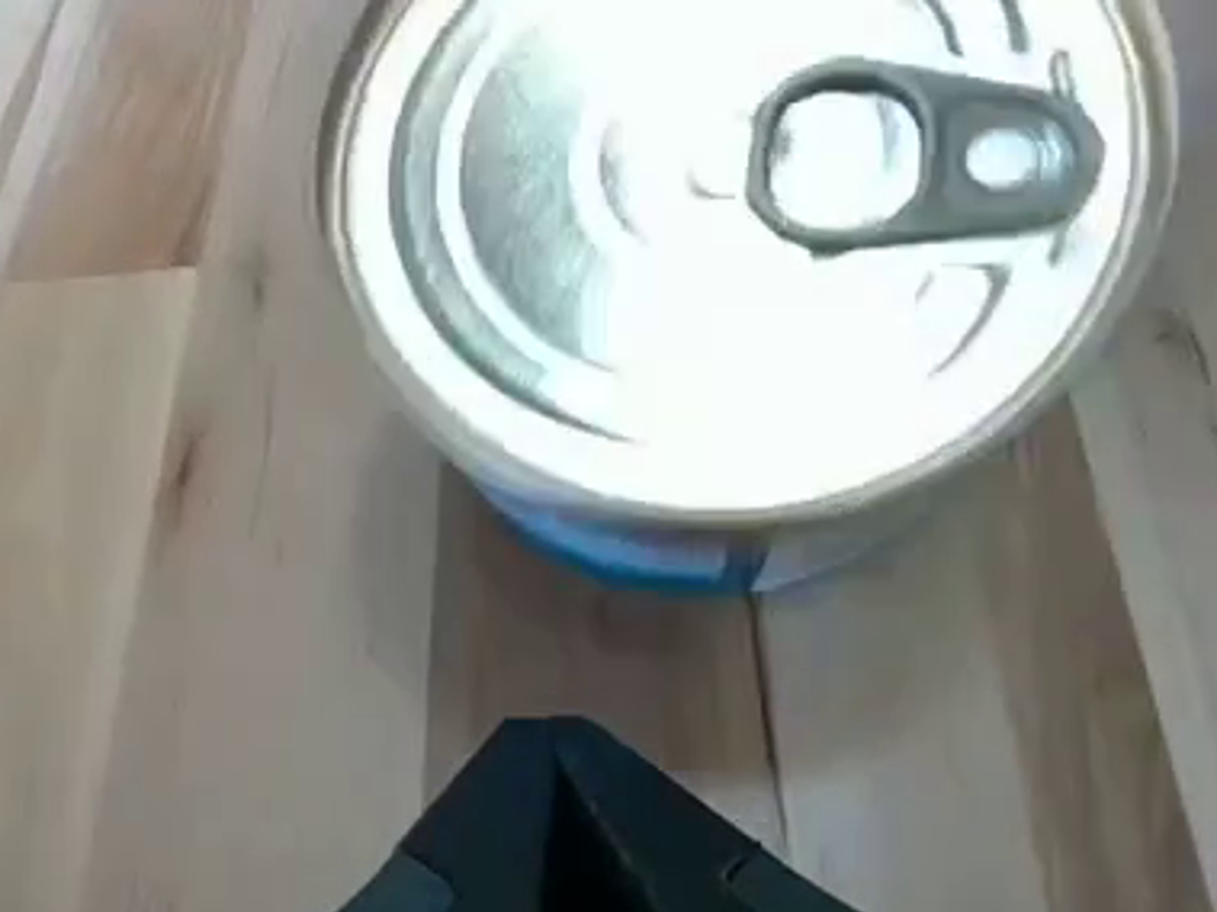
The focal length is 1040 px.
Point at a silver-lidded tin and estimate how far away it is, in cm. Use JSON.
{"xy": [743, 229], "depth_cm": 10.2}
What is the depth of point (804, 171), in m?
0.103
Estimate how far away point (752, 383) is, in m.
0.099
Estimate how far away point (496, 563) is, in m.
0.145
